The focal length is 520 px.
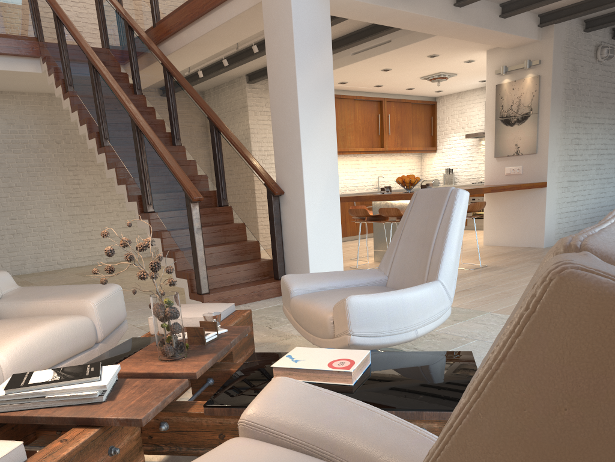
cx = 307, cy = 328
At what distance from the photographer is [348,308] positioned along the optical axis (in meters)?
2.50

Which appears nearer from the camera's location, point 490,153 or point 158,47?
point 158,47

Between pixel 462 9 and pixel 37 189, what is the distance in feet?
22.9

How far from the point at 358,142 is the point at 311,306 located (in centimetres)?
836

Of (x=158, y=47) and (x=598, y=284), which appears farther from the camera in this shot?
(x=158, y=47)

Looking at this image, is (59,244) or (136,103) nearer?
(136,103)

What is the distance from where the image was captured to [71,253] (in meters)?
9.22

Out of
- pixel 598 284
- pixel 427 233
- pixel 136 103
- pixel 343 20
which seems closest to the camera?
pixel 598 284

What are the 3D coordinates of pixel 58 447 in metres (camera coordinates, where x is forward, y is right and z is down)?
(1.55, -0.74, 0.35)

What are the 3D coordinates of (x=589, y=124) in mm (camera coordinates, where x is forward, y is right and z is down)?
(7809, 4206, -3037)

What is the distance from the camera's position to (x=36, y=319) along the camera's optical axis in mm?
2974

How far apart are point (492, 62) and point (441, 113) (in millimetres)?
4067

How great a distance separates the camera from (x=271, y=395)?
1404 millimetres

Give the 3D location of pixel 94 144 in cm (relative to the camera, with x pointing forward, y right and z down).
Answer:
(626, -255, -220)

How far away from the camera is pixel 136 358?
2.27m

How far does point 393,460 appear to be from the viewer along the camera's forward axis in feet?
3.61

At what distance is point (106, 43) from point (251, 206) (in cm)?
424

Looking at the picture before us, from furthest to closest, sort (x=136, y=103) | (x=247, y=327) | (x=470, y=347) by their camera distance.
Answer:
(x=136, y=103) → (x=470, y=347) → (x=247, y=327)

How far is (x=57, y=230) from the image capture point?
9031 millimetres

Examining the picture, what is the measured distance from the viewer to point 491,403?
0.37 m

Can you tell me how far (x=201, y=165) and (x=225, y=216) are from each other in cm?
79

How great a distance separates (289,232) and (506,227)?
4206mm

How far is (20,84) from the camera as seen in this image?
310 inches
